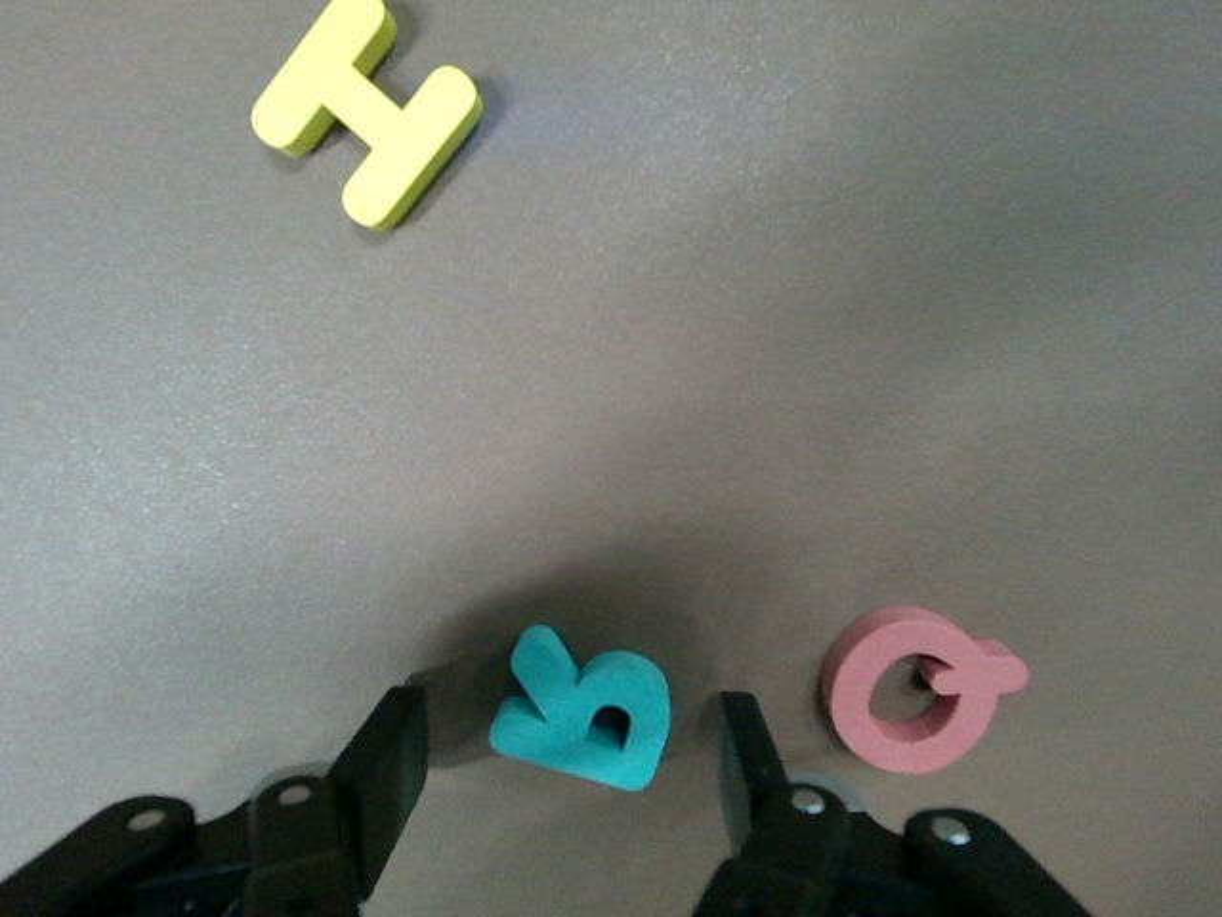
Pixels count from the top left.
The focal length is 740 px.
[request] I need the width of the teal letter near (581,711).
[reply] ~3.0 centimetres.
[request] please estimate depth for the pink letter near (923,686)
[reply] ~15.1 centimetres.
